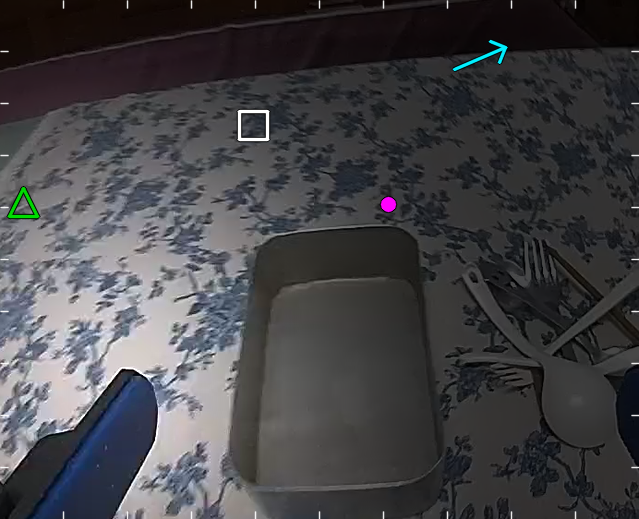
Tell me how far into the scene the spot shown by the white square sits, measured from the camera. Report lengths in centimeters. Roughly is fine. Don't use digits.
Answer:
Sixty-eight centimetres
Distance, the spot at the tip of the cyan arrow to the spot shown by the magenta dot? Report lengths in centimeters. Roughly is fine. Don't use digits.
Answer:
Sixty-seven centimetres
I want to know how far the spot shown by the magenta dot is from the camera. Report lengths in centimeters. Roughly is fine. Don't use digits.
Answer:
Fifty-four centimetres
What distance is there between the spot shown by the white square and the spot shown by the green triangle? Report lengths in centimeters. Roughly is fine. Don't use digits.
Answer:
Thirty-one centimetres
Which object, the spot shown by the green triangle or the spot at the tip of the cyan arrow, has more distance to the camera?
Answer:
The spot at the tip of the cyan arrow
